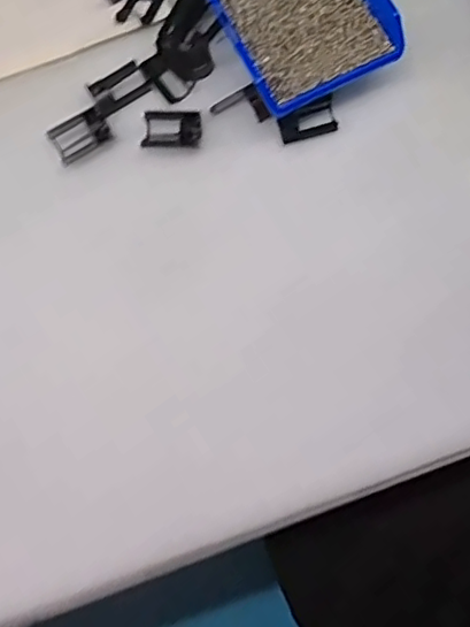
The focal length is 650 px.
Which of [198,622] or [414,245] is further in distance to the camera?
[198,622]

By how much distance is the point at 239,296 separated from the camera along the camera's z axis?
1.576ft

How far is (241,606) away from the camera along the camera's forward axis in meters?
1.211

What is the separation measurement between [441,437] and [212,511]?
0.521 feet

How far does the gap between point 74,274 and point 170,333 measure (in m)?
0.083

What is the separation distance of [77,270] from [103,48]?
17.9 cm

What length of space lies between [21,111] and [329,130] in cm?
24.0

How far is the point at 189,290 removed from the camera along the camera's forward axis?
480 millimetres

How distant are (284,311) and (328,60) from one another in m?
0.183

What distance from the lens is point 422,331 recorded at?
458mm

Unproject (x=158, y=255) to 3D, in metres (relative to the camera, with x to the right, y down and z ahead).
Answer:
(-0.055, -0.044, 0.478)

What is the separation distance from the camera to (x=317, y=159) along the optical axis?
18.41 inches

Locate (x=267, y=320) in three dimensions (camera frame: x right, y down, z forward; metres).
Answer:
(0.024, 0.002, 0.479)

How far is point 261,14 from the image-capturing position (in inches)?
17.53

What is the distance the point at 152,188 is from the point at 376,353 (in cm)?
20.1

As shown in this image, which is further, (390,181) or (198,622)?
(198,622)

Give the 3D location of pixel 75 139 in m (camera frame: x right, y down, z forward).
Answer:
(-0.121, -0.133, 0.486)

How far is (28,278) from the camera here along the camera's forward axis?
0.493m

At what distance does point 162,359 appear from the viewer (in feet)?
1.579

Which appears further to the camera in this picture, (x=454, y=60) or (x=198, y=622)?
(x=198, y=622)

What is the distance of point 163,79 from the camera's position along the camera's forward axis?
0.491m
